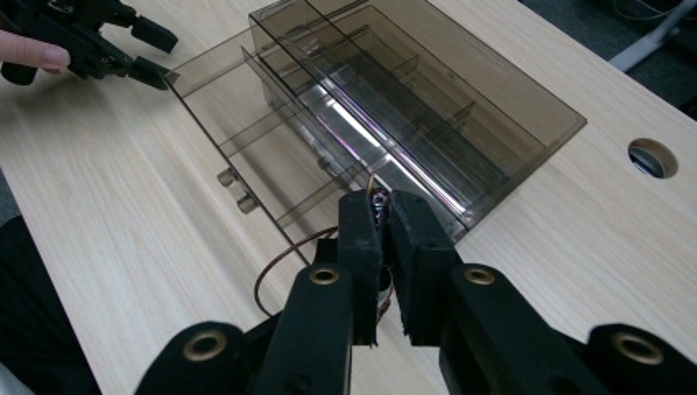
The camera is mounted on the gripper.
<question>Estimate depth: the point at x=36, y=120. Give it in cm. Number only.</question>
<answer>35.2</answer>
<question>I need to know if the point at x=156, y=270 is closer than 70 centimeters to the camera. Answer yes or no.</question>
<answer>Yes.</answer>
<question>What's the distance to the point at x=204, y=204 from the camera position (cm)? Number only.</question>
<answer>32.1</answer>
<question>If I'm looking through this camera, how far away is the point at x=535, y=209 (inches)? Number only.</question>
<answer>13.1</answer>
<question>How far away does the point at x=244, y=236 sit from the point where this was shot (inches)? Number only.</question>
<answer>12.2</answer>
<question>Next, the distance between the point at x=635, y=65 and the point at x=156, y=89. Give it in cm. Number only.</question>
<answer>161.2</answer>
